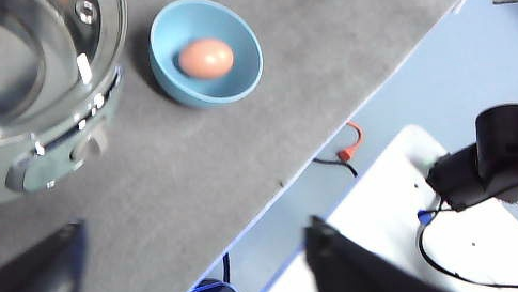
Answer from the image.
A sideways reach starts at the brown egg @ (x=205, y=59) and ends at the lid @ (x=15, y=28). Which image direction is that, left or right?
left

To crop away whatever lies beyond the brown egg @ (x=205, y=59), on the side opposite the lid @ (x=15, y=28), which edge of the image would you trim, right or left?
right

